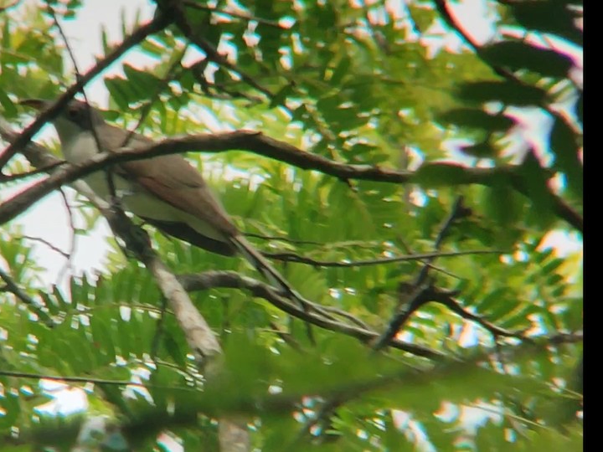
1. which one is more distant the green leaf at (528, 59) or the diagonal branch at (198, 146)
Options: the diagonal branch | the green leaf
the diagonal branch
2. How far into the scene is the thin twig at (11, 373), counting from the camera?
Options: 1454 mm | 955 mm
955 mm
